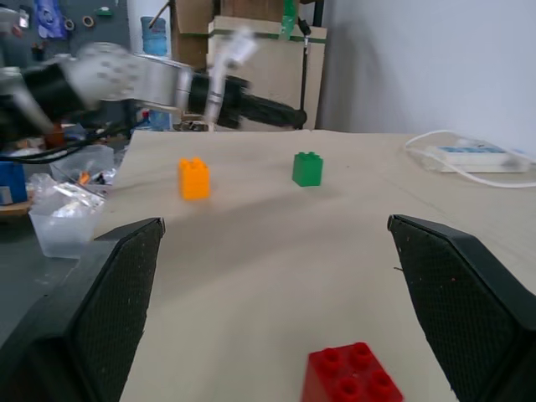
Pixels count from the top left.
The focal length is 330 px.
[INFO] the orange-yellow brick width estimate: 1.4 inches
[INFO] viewer distance to the orange-yellow brick: 15.5 inches
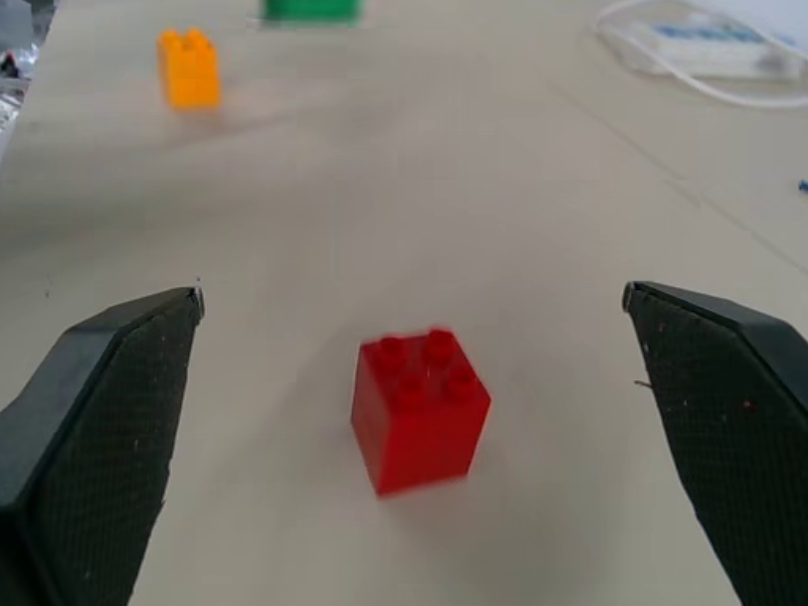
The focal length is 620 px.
[INFO] viewer distance to the orange-yellow brick: 15.6 inches
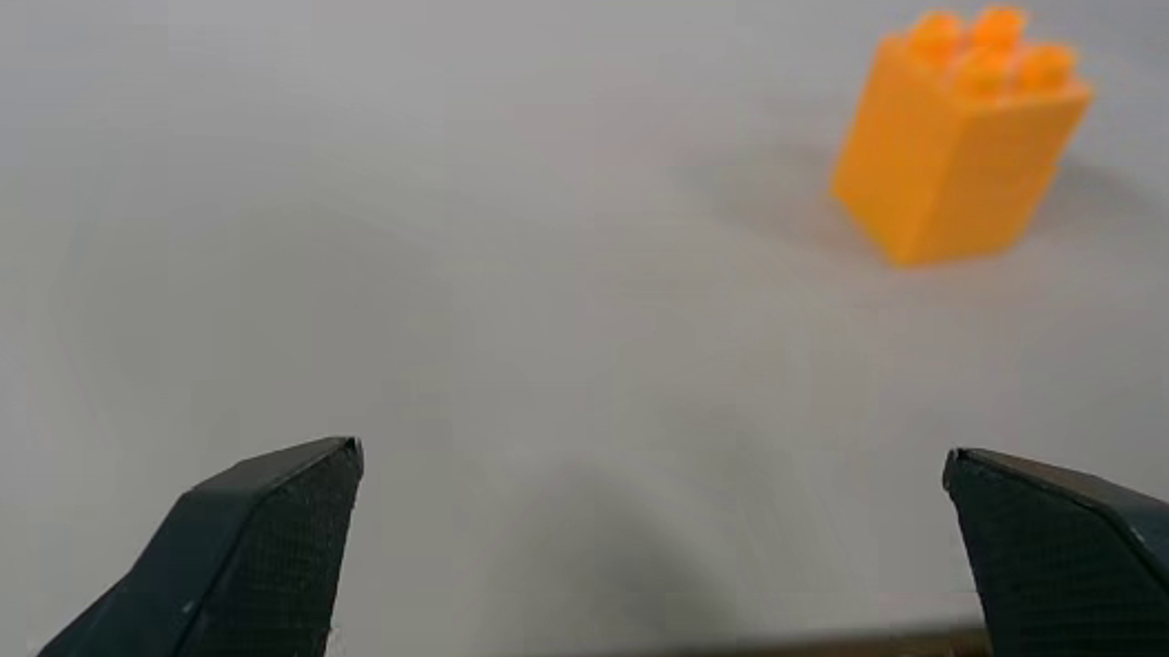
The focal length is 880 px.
[INFO] viewer distance to the orange-yellow brick: 6.5 inches
